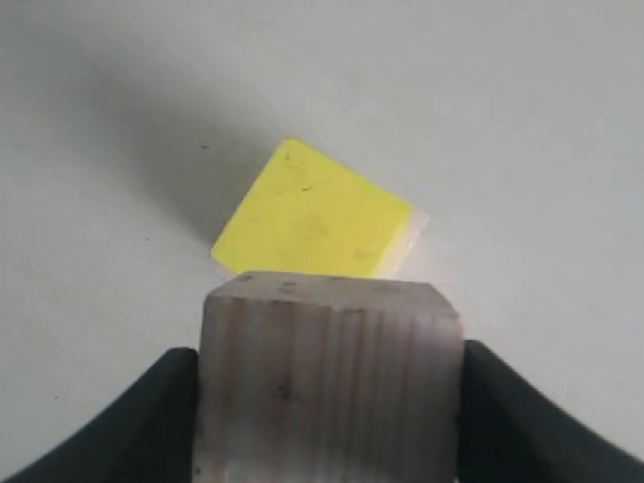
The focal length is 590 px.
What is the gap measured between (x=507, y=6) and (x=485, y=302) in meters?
0.193

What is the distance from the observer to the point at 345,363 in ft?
0.338

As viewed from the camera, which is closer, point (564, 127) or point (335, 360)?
point (335, 360)

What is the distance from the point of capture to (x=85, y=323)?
38.6cm

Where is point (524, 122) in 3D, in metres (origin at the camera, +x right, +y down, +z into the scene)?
(0.128, -0.076, 0.373)

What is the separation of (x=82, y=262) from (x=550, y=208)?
0.302 metres

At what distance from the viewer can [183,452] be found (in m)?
0.101

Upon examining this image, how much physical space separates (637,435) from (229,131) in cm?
30.8

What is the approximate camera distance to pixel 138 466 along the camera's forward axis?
0.083 metres

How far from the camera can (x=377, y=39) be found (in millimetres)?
390

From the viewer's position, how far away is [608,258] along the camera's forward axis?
14.07 inches

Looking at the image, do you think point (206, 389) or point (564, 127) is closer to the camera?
point (206, 389)

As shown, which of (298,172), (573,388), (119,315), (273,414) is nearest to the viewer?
(273,414)

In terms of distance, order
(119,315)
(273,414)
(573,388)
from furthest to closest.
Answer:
(119,315) > (573,388) > (273,414)

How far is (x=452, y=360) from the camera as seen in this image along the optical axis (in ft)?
0.342

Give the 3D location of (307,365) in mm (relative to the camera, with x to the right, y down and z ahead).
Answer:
(-3, 22, 103)

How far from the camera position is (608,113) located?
1.207ft

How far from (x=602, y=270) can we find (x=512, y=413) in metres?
0.304

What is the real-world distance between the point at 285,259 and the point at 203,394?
0.473 ft

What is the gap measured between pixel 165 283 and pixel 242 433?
0.962ft

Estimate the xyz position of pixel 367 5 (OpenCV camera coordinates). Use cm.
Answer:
(3.1, -15.9, 39.4)

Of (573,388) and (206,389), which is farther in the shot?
(573,388)

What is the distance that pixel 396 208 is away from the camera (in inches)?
9.72
